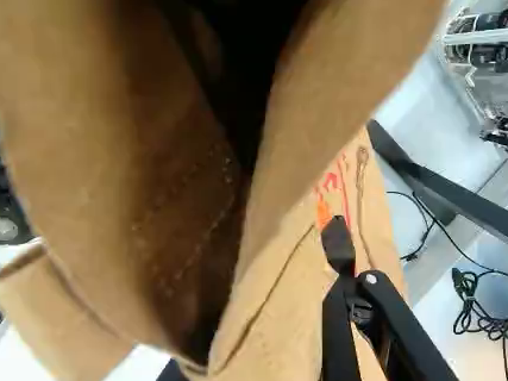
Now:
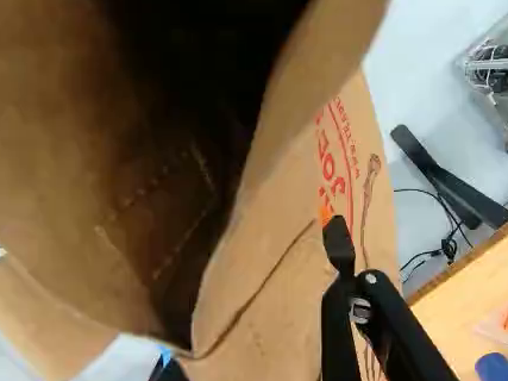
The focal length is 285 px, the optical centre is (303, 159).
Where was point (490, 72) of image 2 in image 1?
[473, 47]
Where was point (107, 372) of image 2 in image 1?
out of view
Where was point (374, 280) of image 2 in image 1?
on the gripper
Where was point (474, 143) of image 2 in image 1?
[447, 132]
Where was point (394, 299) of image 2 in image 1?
on the gripper
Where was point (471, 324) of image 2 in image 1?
out of view
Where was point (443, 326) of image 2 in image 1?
out of view
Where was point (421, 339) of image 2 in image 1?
on the gripper
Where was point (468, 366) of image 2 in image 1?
out of view
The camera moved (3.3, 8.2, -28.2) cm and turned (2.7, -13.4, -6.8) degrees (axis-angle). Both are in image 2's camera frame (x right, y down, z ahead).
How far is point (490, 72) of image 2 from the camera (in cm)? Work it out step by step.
In image 1: (473, 47)
Lens distortion: small
Corrected for the turn = (473, 47) rotated by (-2.7, 13.4, 6.8) degrees = (591, 70)
Shift in x = 591 - 490 = 101 px
Pixels from centre = 591 - 303 = 288 px
Depth = (focal length · move right - pixels from centre · move ahead) / shift = (285 · 3.3 - 288 · (-28.2)) / 101 = (940.5 - (-8121.6)) / 101 = 9062.1 / 101 = 89.7 cm
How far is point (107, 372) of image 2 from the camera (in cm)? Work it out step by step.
In image 1: out of view, so can't triangulate
Depth by eye ≈ 139.1 cm
